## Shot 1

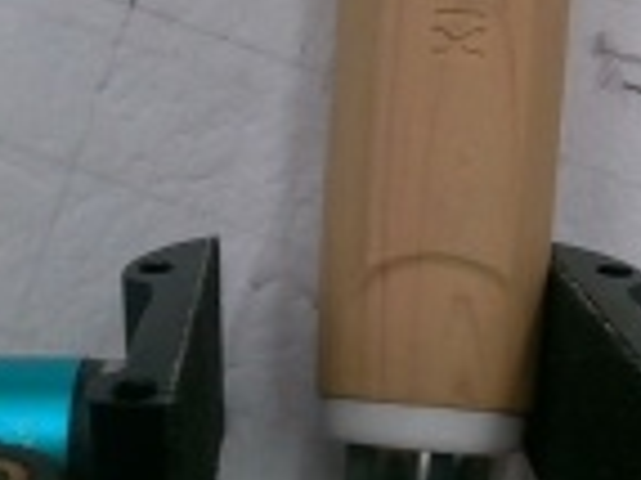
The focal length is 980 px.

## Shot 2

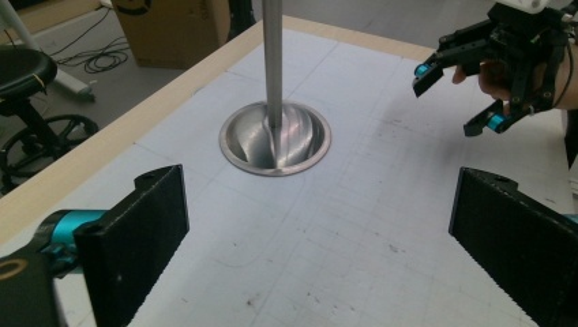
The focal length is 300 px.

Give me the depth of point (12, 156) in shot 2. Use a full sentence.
The range from the camera to point (12, 156) in shot 2 is 1.187 m.
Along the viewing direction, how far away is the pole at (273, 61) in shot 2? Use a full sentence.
The camera is separated from the pole at (273, 61) in shot 2 by 0.315 m.
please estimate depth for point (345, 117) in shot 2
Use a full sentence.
From where the picture was taken, point (345, 117) in shot 2 is about 0.422 m away.
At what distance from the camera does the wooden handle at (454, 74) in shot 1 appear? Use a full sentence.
The range from the camera to the wooden handle at (454, 74) in shot 1 is 0.092 m.
